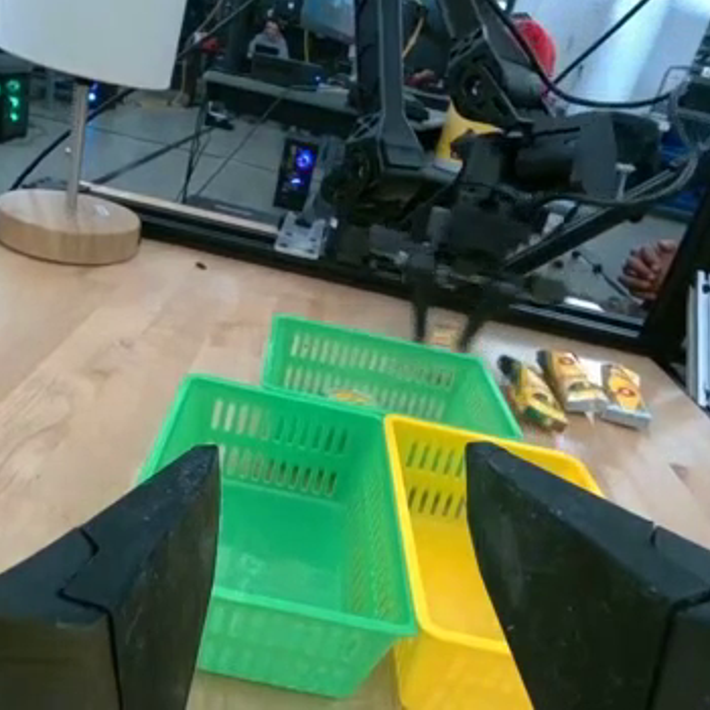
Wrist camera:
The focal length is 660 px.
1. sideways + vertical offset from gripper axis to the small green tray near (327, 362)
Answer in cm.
2.5 cm right and 11.2 cm down.
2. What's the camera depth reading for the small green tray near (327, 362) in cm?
47.4 cm.
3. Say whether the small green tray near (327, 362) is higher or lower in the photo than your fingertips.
Higher.
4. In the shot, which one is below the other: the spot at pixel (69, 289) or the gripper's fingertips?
The gripper's fingertips.
